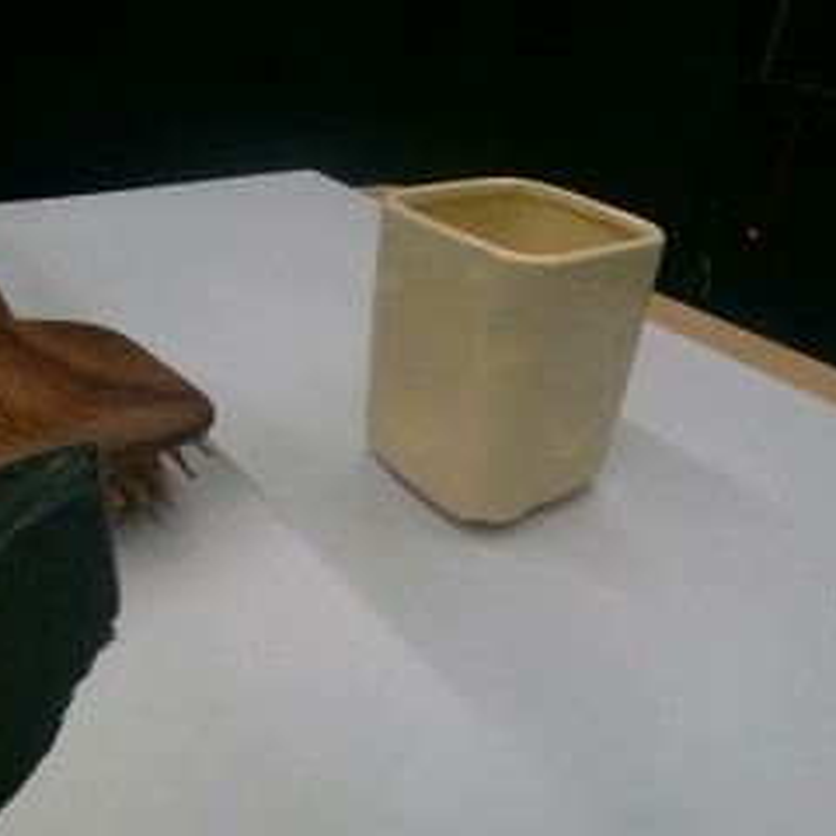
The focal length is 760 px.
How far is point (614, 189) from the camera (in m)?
1.583
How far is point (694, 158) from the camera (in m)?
1.500
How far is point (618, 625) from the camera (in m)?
0.250
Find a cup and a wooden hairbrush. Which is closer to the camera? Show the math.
Cup: at (517, 266), depth ≈ 22.6 cm
Wooden hairbrush: at (40, 384), depth ≈ 25.5 cm
Comparison: 22.6 < 25.5
Answer: cup
